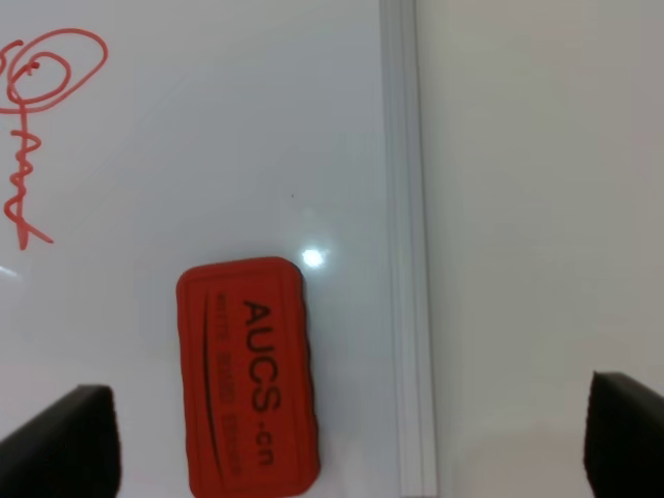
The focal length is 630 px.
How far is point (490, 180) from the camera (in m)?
0.31
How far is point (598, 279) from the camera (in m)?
0.30
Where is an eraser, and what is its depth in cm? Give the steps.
Pixel: (247, 379)
Opposite edges: (182, 383), (310, 375)
Apparent size = √((310 − 182)² + (383 − 375)²) = 128 px
Real size ≈ 5.7 cm
Depth = focal length × real size / apparent size = 630 × 5.7 / 128 = 28.1 cm
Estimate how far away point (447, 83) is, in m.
0.32
